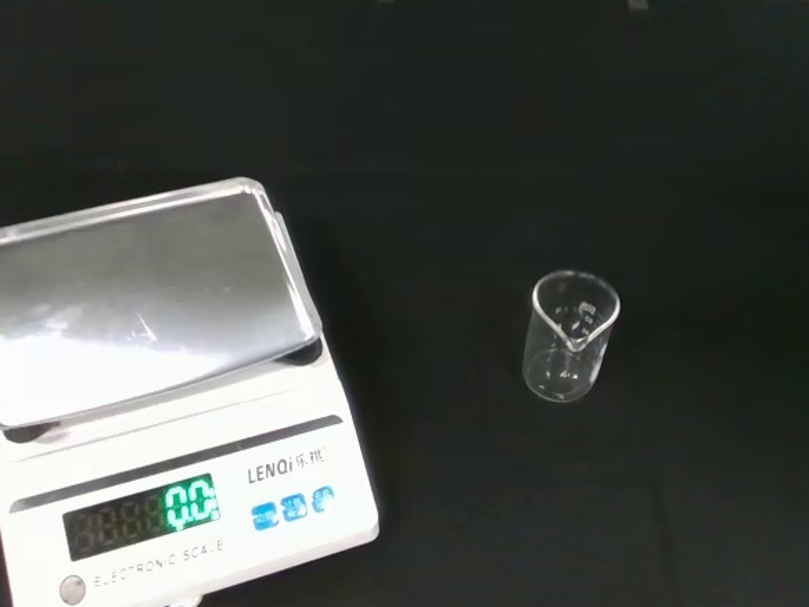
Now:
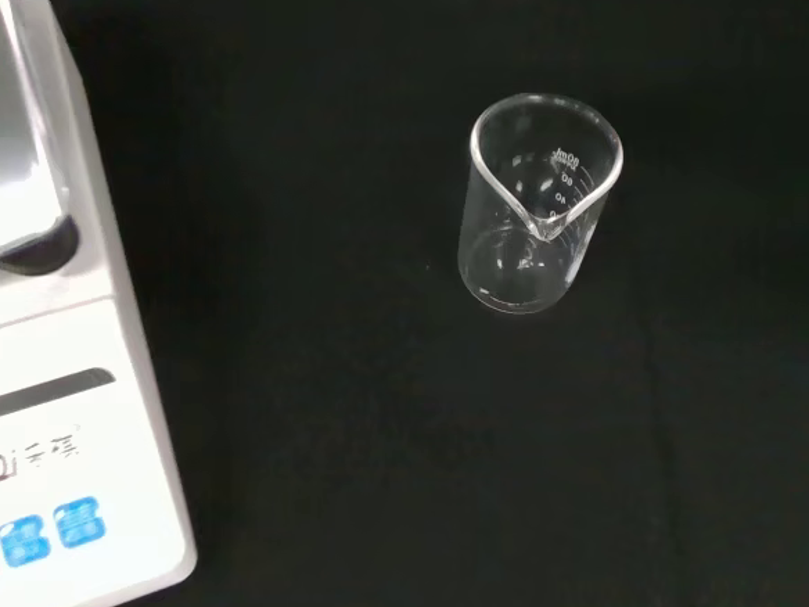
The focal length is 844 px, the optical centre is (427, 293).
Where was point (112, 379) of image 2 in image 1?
[341, 421]
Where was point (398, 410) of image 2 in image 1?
[488, 457]
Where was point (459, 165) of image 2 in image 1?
[522, 313]
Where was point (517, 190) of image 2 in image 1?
[558, 326]
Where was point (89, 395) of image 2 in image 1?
[329, 429]
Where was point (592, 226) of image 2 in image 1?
[604, 346]
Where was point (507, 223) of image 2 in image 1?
[553, 347]
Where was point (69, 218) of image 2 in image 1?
[317, 335]
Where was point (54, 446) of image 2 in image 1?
[311, 456]
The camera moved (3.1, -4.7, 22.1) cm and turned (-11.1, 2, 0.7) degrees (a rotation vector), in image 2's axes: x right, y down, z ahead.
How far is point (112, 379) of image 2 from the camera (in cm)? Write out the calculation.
In image 1: (341, 421)
Lens distortion: small
With the camera's turn undone = (341, 421) rotated by (11.1, -2, -0.7) degrees = (313, 258)
Disparity in x = 313 - 112 = 201 px
Pixels from centre = 313 - 427 = -114 px
Depth = (focal length * move right - pixels from centre * move ahead) / disparity = (844 * 3.1 - (-114) * 22.1) / 201 = (2616.4 - (-2519.4)) / 201 = 5135.8 / 201 = 25.6 cm
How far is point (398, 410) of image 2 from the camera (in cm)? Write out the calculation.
In image 1: (488, 457)
Lens distortion: small
With the camera's turn undone = (488, 457) rotated by (11.1, -2, -0.7) degrees = (458, 291)
Disparity in y = 291 - 410 = -119 px
Pixels from centre = 291 - 293 = -2 px
Depth = (focal length * move down - pixels from centre * move ahead) / disparity = (844 * (-4.7) - (-2) * 22.1) / (-119) = (-3966.8 - (-44.2)) / (-119) = -3922.6 / (-119) = 33.0 cm
